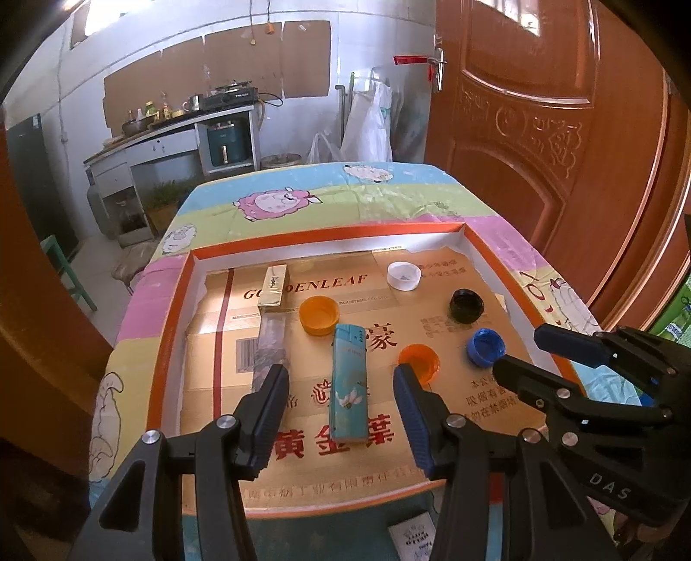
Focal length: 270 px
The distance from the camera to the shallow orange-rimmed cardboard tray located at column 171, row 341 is 0.171 m.
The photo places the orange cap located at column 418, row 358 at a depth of 0.179 m.
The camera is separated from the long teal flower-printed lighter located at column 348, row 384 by 0.161 m.
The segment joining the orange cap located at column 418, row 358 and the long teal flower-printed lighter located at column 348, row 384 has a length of 0.054 m.
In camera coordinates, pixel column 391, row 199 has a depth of 0.380 m.
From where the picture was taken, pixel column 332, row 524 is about 0.111 m away.
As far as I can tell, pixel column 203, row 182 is 1.515 m from the camera.
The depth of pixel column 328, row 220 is 0.331 m.
